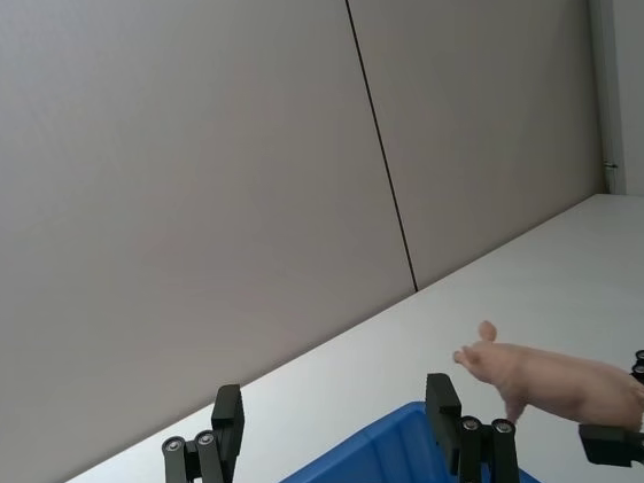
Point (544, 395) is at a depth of 23.2 centimetres.
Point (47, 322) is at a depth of 45.2 centimetres.
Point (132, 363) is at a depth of 50.0 centimetres.
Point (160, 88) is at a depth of 47.4 centimetres.
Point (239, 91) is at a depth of 51.6 centimetres.
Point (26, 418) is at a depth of 45.5 centimetres.
